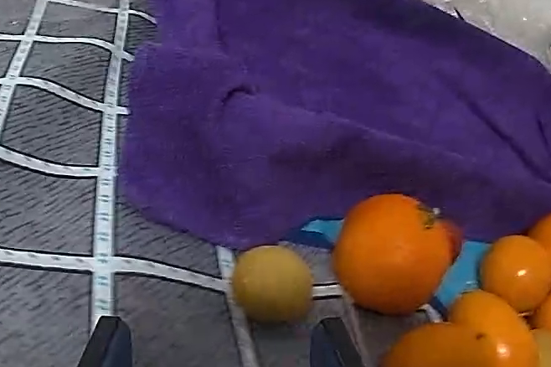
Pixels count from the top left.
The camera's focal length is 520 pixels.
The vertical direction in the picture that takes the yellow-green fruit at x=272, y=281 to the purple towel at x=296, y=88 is up.
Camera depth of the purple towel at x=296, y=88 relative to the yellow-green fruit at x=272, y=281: farther.
